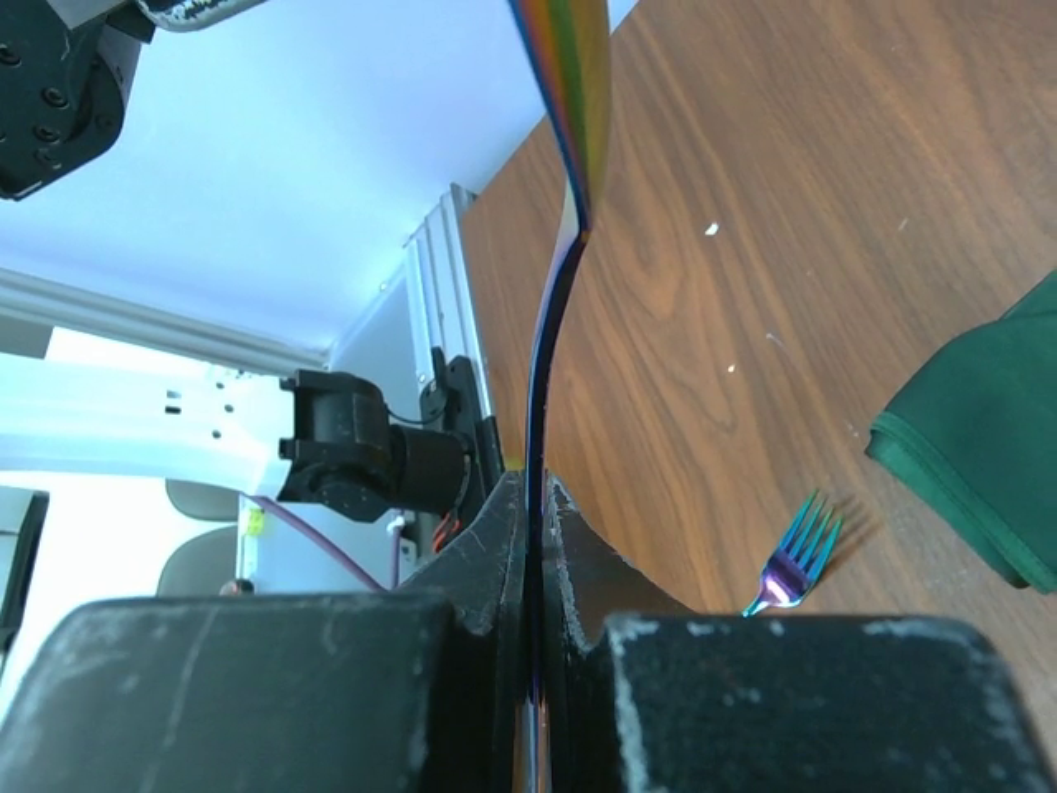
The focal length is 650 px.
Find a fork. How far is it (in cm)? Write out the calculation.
Pixel: (790, 574)
Endpoints: (775, 550), (819, 577)
Span in the image = sqrt((819 - 775)^2 + (577 - 550)^2) = 52 px
Actual span: about 2.2 cm
Depth = focal length * actual span / span in the image = 650 * 2.2 / 52 = 27.5 cm
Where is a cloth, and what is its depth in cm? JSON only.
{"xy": [966, 436], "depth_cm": 22.2}
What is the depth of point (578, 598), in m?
0.076
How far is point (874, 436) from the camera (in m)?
0.239
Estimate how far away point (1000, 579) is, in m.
0.235
